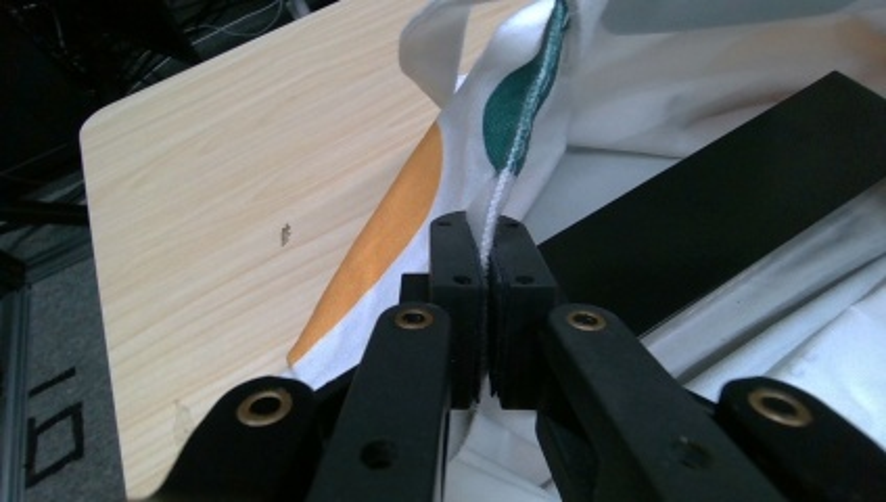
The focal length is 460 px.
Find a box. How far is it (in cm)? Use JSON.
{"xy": [732, 199], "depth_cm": 17.0}
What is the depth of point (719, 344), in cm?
19.3
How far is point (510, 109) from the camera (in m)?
0.115
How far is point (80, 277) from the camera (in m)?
1.102
